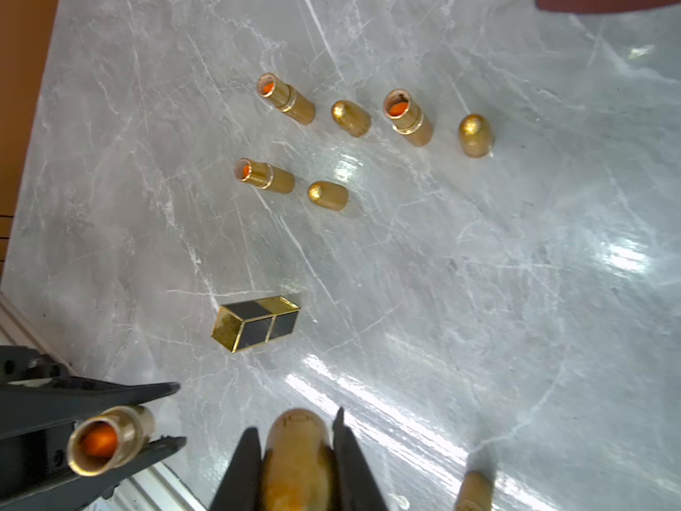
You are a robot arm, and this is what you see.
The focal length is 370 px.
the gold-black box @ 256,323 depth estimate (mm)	255
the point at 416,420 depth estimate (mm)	270
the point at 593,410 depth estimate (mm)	231
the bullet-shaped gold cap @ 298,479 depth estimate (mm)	78
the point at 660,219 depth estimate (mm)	218
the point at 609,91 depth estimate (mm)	227
